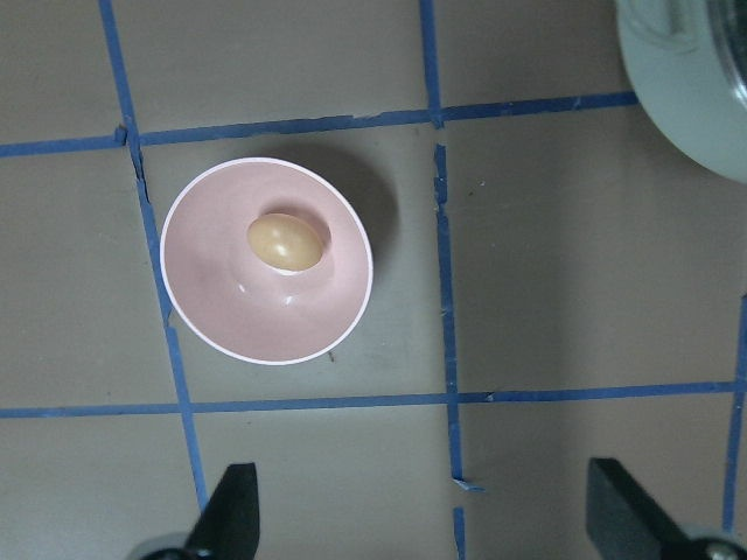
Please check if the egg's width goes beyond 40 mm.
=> yes
